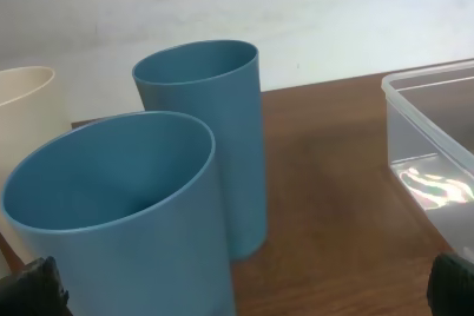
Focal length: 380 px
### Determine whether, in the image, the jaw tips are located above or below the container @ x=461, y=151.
below

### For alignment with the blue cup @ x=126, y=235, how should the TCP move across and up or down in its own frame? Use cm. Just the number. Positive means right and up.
(-4.6, -2.4)

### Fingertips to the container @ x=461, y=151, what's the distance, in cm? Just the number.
22.1

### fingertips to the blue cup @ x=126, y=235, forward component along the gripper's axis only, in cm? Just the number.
4.3

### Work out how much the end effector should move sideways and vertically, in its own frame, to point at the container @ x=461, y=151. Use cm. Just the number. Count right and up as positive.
(14.5, -4.9)

